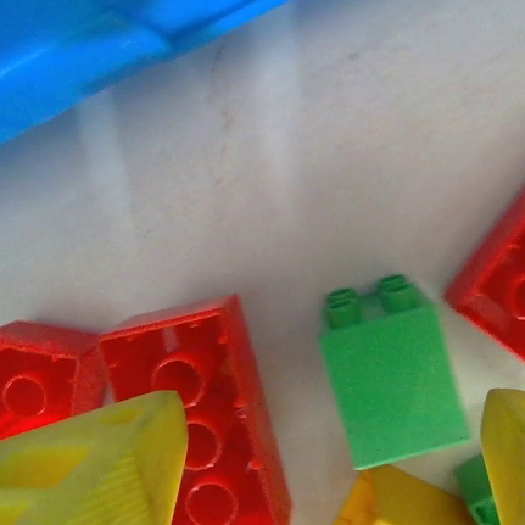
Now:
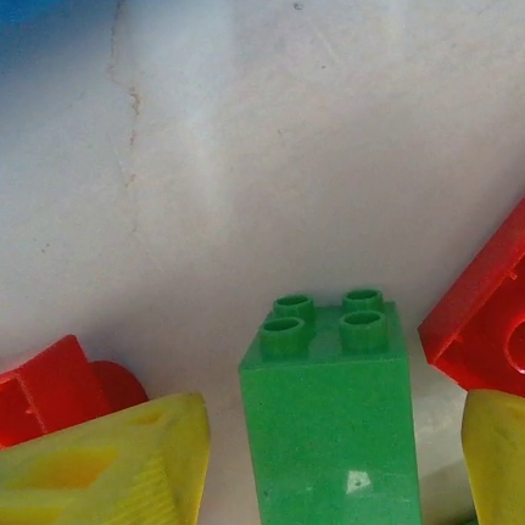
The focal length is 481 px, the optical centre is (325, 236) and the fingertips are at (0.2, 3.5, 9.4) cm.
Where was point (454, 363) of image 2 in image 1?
[474, 311]
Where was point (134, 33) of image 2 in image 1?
[229, 72]
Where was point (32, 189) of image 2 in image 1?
[141, 187]
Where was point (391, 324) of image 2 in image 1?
[420, 292]
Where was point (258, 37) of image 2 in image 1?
[323, 77]
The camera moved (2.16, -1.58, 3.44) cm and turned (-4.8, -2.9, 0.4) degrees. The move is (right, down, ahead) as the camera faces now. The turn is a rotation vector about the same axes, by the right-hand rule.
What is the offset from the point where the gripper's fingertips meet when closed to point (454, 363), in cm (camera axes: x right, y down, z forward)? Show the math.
Same point in image 1: (474, 311)
Lens distortion: small
Without the rotation = (474, 311) rotated by (4.8, 2.9, -0.4) degrees = (500, 270)
Disparity in y = 270 - 363 = -93 px
Pixels from centre = 270 - 236 = 34 px
Depth = (focal length * move down - pixels from centre * move ahead) / disparity = (481 * (-1.58) - 34 * 3.44) / (-93) = (-759.98 - 116.96) / (-93) = -876.94 / (-93) = 9.4 cm
Right of the camera = (x - centre x) * depth / focal length = (454 - 325) * 9.4 / 481 = 2.5 cm
Down from the camera = (y - centre y) * depth / focal length = (363 - 236) * 9.4 / 481 = 2.5 cm
Offset = (right, down, depth) - fingertips = (2.5, 2.5, 9.4) - (0.2, 3.5, 9.4) = (2.3, -1.0, 0.0) cm
Would closing now pinch that exact spot? maybe
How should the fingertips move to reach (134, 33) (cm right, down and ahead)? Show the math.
Same point in image 1: (229, 72)
Lens distortion: small
Without the rotation = (229, 72) rotated by (4.8, 2.9, -0.4) degrees = (250, 28)
Disparity in x = 250 - 134 = 116 px
Pixels from centre = 250 - 325 = -75 px
Depth = (focal length * move right - pixels from centre * move ahead) / disparity = (481 * 2.16 - (-75) * 3.44) / 116 = (1038.96 - (-258)) / 116 = 1296.96 / 116 = 11.2 cm
Right of the camera = (x - centre x) * depth / focal length = (134 - 325) * 11.2 / 481 = -4.4 cm
Down from the camera = (y - centre y) * depth / focal length = (33 - 236) * 11.2 / 481 = -4.7 cm
Offset = (right, down, depth) - fingertips = (-4.4, -4.7, 11.2) - (0.2, 3.5, 9.4) = (-4.6, -8.2, 1.8) cm
Would closing now pinch that exact spot? no
